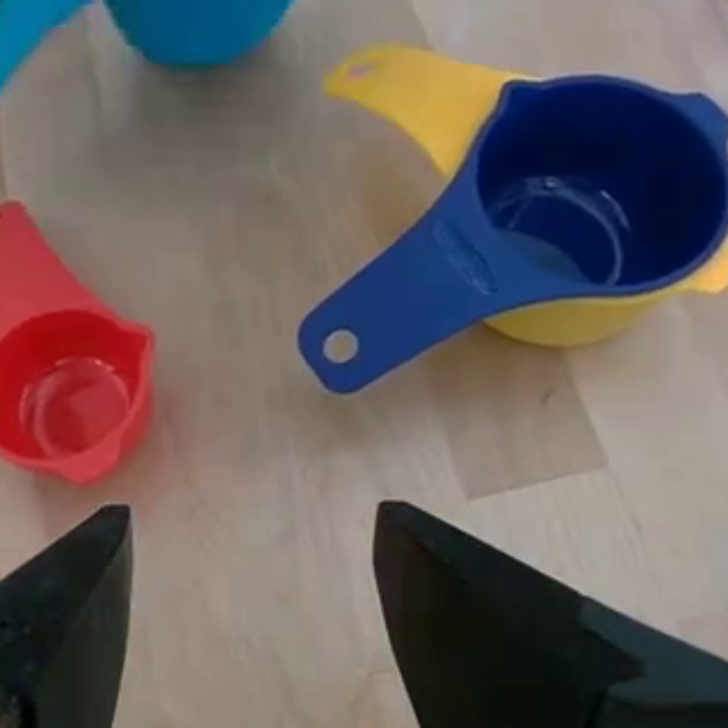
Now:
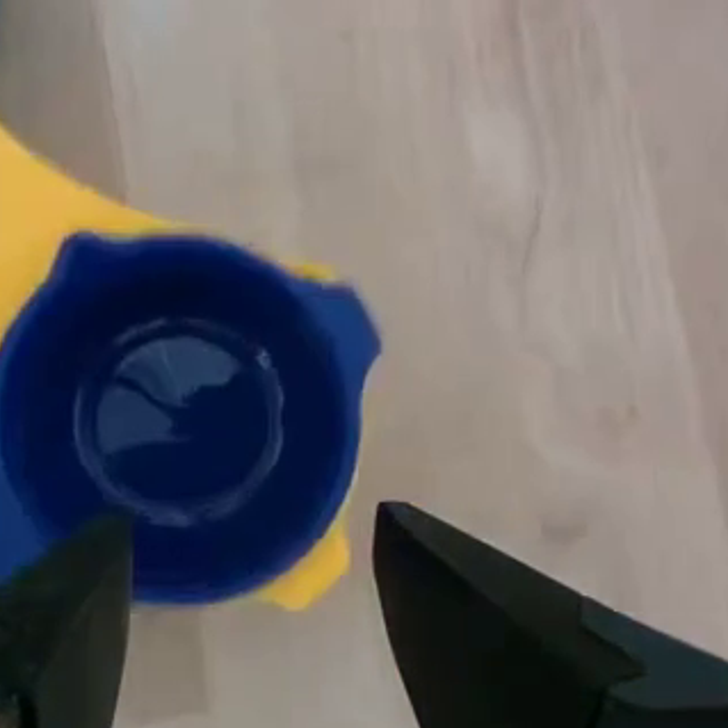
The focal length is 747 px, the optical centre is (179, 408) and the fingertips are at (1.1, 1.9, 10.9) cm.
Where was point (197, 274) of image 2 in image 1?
[587, 108]
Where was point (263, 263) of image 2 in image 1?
[643, 85]
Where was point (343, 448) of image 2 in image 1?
[725, 190]
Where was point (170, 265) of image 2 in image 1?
[570, 101]
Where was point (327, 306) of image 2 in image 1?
[692, 103]
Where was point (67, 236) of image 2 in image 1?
[503, 84]
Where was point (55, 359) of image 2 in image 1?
[495, 171]
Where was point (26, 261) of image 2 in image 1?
[466, 113]
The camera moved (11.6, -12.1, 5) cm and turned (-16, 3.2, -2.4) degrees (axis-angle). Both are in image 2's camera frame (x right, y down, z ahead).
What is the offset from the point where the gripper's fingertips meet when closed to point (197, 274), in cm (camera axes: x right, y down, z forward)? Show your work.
Match in image 1: (587, 108)
Lens distortion: small
Without the rotation = (587, 108) rotated by (16, -3.2, 2.4) degrees = (615, -137)
Parallax in x = 615 - 197 = 418 px
Pixels from centre = 615 - 179 = 436 px
Depth = (focal length · move right - pixels from centre · move ahead) / parallax = (747 · 11.6 - 436 · 5) / 418 = (8665.2 - 2180) / 418 = 6485.2 / 418 = 15.5 cm
Right of the camera = (x - centre x) · depth / focal length = (197 - 179) · 15.5 / 747 = 0.4 cm
Down from the camera = (y - centre y) · depth / focal length = (274 - 408) · 15.5 / 747 = -2.8 cm
From the fingertips = (right, down, depth) - fingertips = (0.4, -2.8, 15.5) - (1.1, 1.9, 10.9) = (-0.7, -4.7, 4.6) cm
Is that point where the fingertips would close? no
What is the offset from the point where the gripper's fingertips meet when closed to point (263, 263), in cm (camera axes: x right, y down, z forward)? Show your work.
Match in image 1: (643, 85)
Lens distortion: small
Without the rotation = (643, 85) rotated by (16, -3.2, 2.4) degrees = (682, -162)
Parallax in y = -162 - 263 = -425 px
Pixels from centre = -162 - 408 = -570 px
Depth = (focal length · move down - pixels from centre · move ahead) / parallax = (747 · (-12.1) - (-570) · 5) / (-425) = (-9038.7 - (-2850)) / (-425) = -6188.7 / (-425) = 14.6 cm
Right of the camera = (x - centre x) · depth / focal length = (263 - 179) · 14.6 / 747 = 1.6 cm
Down from the camera = (y - centre y) · depth / focal length = (263 - 408) · 14.6 / 747 = -2.8 cm
From the fingertips = (right, down, depth) - fingertips = (1.6, -2.8, 14.6) - (1.1, 1.9, 10.9) = (0.5, -4.7, 3.7) cm
Is that point where the fingertips would close? no
